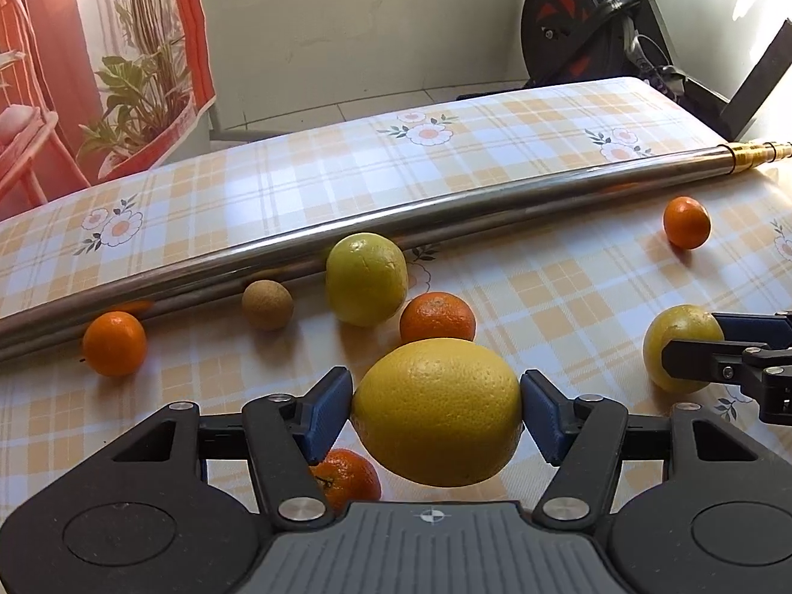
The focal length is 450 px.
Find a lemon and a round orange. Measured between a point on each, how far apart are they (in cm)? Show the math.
Lemon: at (436, 410), depth ≈ 12.0 cm
Round orange: at (113, 343), depth ≈ 19.1 cm
Difference in the image plane ≈ 16.9 cm
Depth difference = 19.1 - 12.0 = 7.1 cm
Straight-line distance = √(difference in the image plane² + depth difference²) = √(16.9² + 7.1²) = 18.3 cm
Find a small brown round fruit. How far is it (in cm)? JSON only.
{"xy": [267, 302], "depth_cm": 22.5}
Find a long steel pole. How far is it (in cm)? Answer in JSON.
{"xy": [196, 280], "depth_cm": 22.8}
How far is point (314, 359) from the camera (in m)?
0.226
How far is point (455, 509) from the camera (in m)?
0.061
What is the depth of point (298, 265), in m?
0.245
